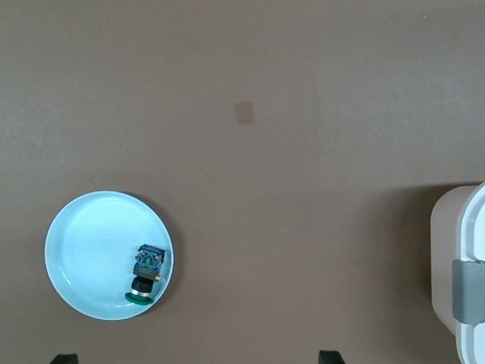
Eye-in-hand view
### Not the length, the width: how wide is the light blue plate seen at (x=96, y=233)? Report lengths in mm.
183

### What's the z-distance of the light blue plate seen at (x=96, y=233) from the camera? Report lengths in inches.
22.8

